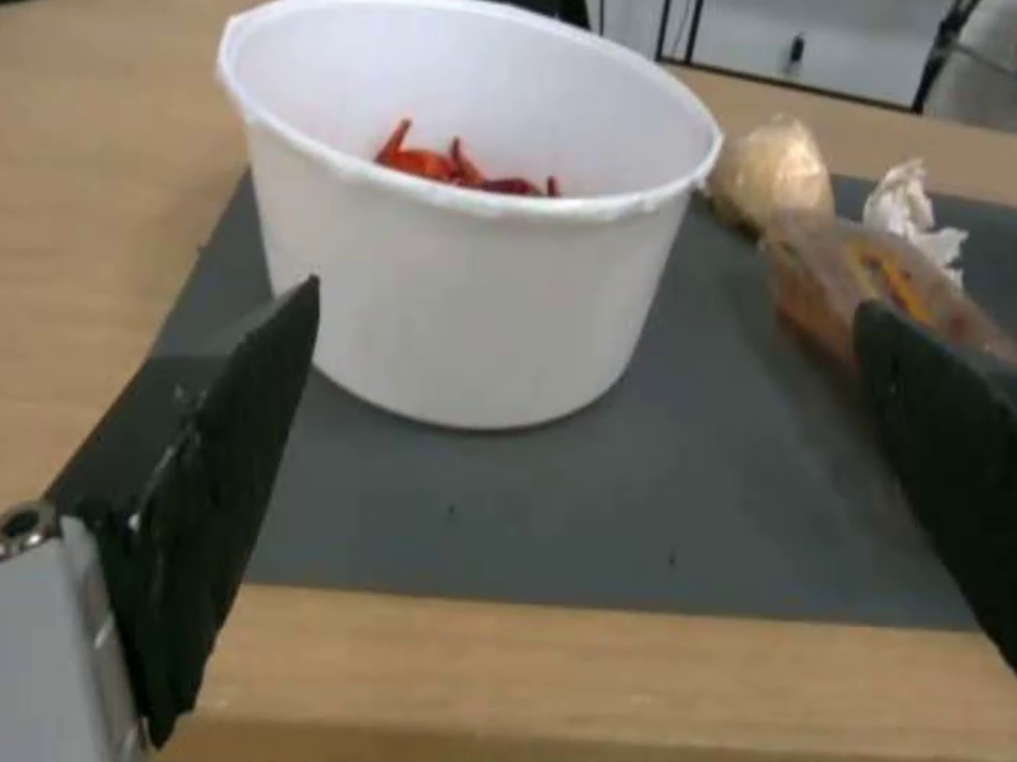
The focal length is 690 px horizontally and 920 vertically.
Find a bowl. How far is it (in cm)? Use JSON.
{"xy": [481, 310], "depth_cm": 25.3}
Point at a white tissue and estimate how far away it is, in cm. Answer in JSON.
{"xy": [898, 208], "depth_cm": 50.8}
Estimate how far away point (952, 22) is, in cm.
218.1
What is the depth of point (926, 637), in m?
0.260
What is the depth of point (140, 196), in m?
0.380
